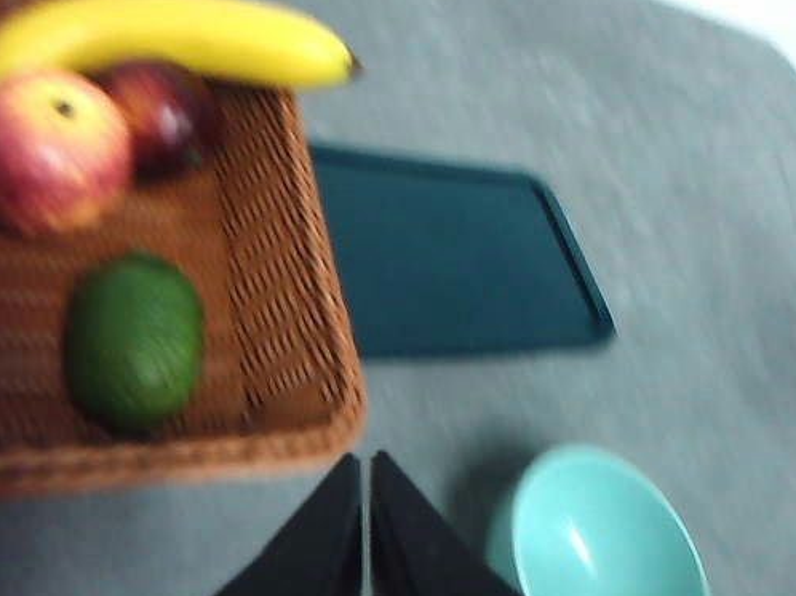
**Say how the jaws should travel, in their own frame, to arrive at the teal bowl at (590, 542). Measure in cm.**
Right by 12.4 centimeters, down by 19.9 centimeters, forward by 23.0 centimeters

